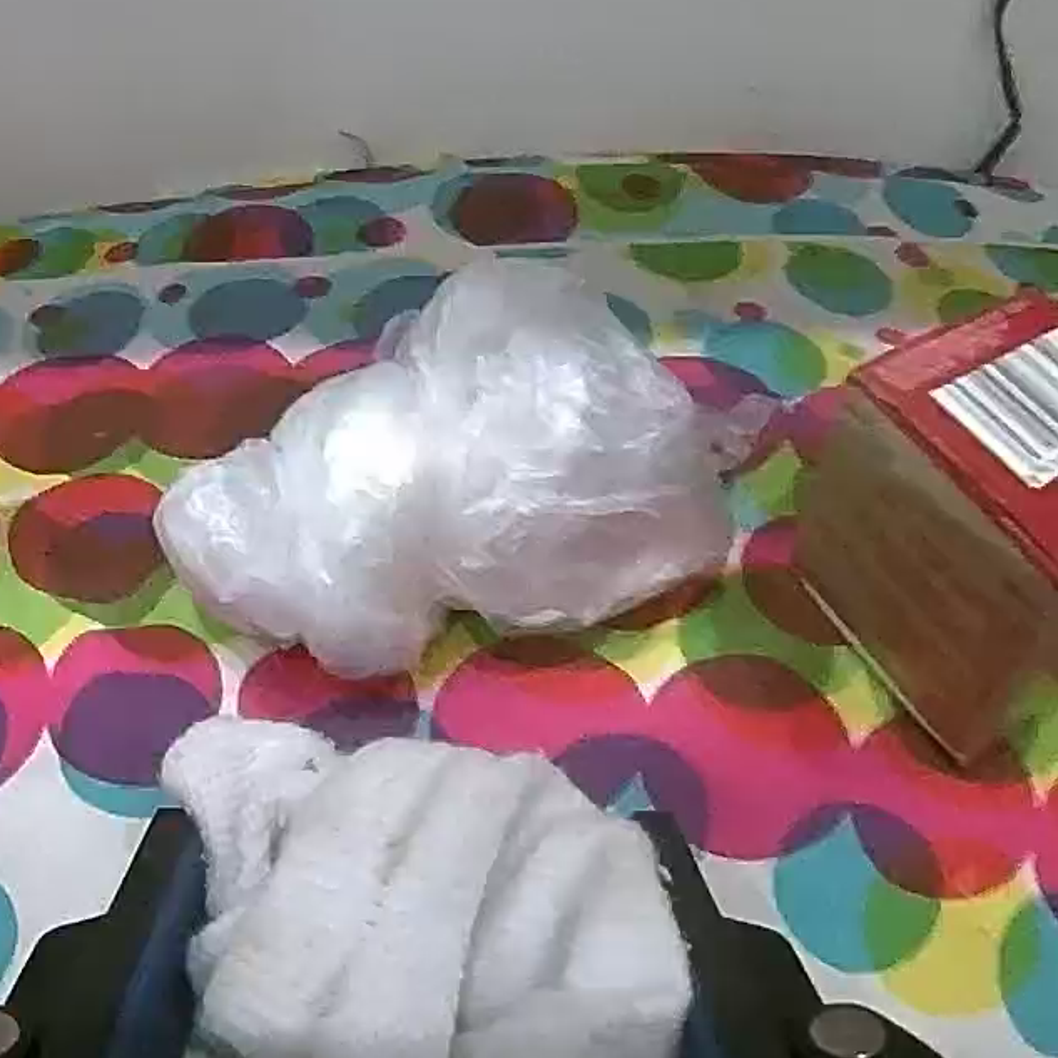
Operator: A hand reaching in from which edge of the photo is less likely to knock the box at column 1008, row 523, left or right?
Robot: left
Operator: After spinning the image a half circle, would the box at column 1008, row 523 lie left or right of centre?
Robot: left
